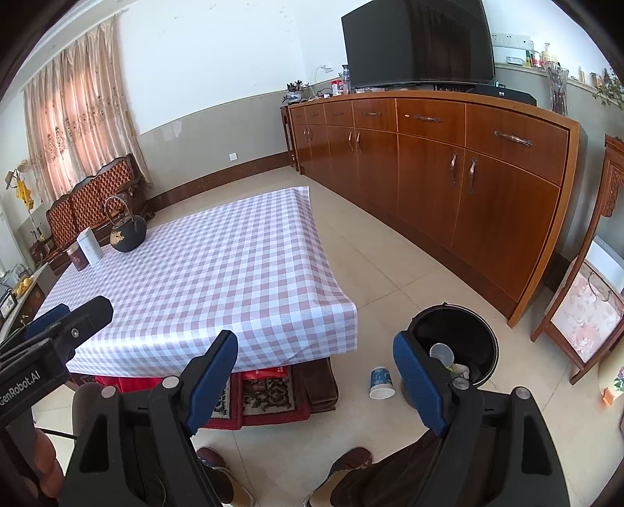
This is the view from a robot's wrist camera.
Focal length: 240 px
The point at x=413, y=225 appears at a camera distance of 110.6 cm.
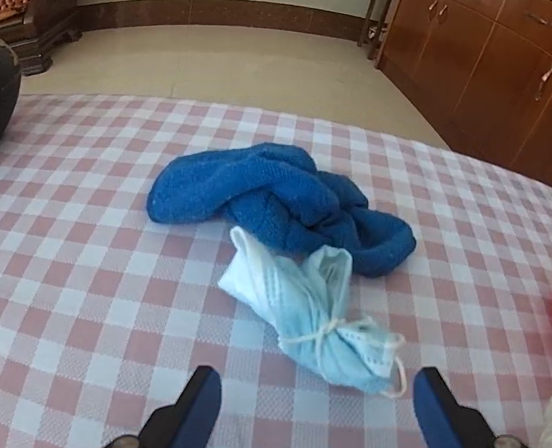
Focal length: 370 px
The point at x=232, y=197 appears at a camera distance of 16.9 cm.
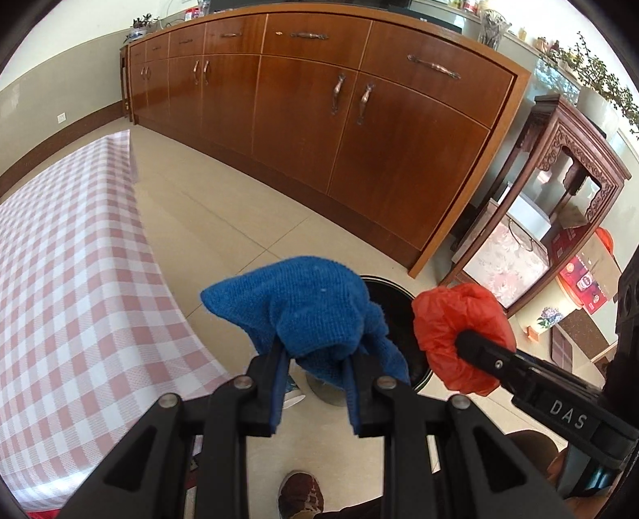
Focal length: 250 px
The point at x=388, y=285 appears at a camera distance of 47.0 cm.
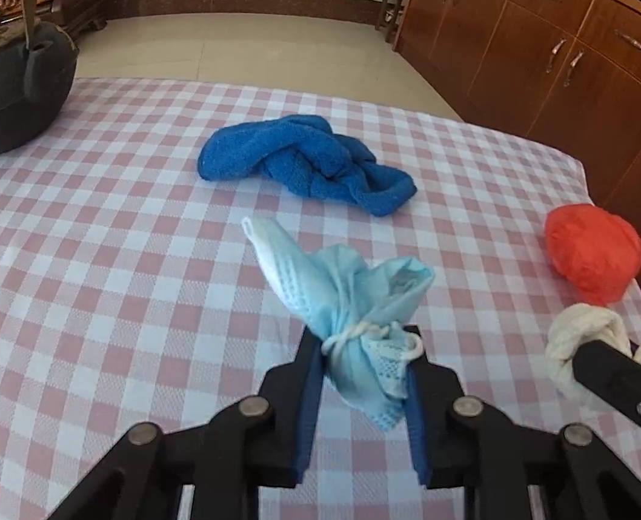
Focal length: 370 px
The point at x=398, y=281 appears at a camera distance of 12.7 cm.
